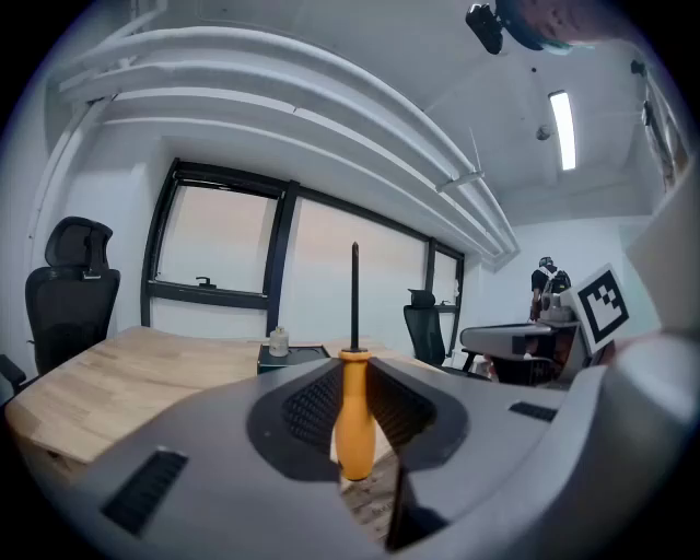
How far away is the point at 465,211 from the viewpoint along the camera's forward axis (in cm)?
156.3

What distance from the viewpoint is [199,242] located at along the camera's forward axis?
824 mm

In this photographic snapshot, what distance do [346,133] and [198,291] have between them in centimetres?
131.4

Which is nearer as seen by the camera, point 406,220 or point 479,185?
point 479,185

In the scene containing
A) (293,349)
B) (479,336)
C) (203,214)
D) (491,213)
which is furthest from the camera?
(491,213)

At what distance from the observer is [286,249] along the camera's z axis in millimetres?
1049

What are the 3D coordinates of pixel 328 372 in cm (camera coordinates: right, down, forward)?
(-1.2, 5.5, 8.9)

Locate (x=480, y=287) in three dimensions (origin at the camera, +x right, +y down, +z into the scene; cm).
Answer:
(204.4, 12.5, 219.2)

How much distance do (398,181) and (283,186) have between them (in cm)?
89.1

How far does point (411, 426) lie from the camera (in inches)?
2.40

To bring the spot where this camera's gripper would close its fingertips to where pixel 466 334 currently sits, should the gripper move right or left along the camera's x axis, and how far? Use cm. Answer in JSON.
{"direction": "right", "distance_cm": 12.8}

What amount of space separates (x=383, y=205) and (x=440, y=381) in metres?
1.45

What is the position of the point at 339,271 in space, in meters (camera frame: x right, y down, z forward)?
(-0.084, -0.060, 1.346)

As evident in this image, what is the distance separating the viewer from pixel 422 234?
1.83m

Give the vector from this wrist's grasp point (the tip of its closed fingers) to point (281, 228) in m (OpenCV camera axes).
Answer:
(-0.462, -0.394, 0.919)

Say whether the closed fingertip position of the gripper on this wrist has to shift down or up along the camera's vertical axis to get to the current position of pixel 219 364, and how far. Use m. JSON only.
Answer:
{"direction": "down", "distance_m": 0.238}

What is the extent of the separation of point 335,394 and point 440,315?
241.6 centimetres

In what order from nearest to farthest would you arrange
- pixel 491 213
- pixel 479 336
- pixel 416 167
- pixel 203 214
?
pixel 479 336 < pixel 203 214 < pixel 416 167 < pixel 491 213

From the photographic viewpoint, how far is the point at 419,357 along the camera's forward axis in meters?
1.07

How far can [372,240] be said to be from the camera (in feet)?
4.95

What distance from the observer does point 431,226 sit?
1607mm

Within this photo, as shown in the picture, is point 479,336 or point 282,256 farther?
point 282,256

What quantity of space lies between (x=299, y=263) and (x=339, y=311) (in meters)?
0.51

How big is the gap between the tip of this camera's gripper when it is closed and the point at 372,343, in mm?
879

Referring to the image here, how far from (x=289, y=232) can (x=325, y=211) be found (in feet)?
1.24

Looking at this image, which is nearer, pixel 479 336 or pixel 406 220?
pixel 479 336

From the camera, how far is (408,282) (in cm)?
177.1
